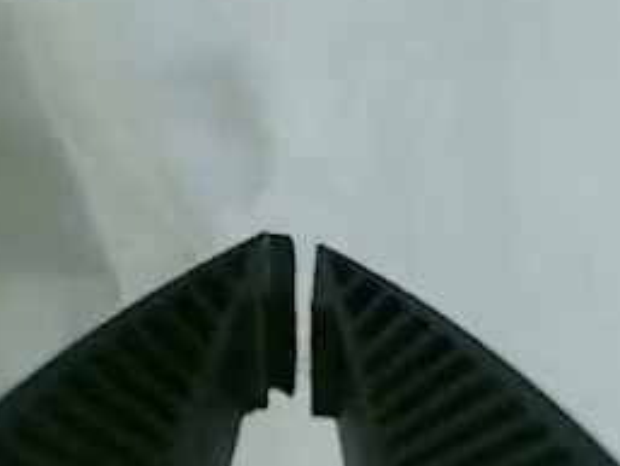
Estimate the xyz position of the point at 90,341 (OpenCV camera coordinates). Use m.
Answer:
(-0.022, 0.011, 0.113)

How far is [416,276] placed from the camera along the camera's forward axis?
0.15 meters

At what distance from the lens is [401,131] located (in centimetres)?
14.2

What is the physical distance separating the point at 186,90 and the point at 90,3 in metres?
0.02

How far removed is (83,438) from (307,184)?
57 millimetres

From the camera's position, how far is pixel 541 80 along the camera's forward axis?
0.14 m

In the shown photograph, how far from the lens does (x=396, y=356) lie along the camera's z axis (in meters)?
0.11

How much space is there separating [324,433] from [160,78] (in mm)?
61

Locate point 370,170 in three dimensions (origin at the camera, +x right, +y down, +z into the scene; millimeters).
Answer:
(8, -8, 145)

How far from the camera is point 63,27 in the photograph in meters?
0.14

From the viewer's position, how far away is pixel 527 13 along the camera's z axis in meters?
0.13

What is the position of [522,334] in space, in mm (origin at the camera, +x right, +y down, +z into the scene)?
(30, 14, 156)

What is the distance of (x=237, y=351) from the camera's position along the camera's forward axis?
0.389 ft

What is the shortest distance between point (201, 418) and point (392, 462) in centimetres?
1.9

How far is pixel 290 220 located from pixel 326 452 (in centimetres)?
4.0

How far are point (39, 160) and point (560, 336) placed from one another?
76 millimetres

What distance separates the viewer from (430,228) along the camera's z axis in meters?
0.15

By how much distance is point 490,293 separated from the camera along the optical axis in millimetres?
153
